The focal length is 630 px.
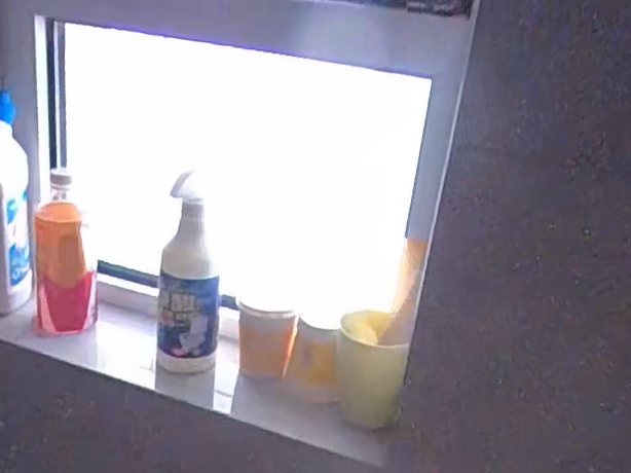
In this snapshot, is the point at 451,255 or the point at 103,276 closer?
the point at 451,255

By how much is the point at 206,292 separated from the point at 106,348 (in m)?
0.204

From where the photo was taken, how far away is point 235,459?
1.849 ft

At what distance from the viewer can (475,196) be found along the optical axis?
0.505m

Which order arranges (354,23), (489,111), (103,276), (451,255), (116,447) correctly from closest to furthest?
1. (354,23)
2. (489,111)
3. (451,255)
4. (116,447)
5. (103,276)

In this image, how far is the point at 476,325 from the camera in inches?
20.87

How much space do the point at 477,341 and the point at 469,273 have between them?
6.0 cm

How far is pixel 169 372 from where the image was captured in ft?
2.014

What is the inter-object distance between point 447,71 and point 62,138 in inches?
16.37

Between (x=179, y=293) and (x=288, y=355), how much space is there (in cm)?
11.7

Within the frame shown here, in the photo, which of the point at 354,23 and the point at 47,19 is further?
the point at 47,19

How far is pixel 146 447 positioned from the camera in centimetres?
57.4

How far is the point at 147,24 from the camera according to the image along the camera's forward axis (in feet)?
1.759

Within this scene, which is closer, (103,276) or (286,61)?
(286,61)

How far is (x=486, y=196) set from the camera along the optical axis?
0.497m

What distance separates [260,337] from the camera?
1.940 ft

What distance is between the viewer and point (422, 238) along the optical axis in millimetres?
541

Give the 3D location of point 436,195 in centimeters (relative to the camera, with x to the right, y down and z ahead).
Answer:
(10.2, -3.4, 53.3)

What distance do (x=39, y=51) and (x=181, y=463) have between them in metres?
0.423

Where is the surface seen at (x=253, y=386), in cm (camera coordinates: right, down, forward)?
(-5.9, 14.3, 60.2)

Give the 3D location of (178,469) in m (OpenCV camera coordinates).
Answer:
(-0.123, 0.209, 0.567)

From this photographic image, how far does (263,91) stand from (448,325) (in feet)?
0.925

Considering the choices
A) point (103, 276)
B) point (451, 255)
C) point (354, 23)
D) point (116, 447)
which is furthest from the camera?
point (103, 276)
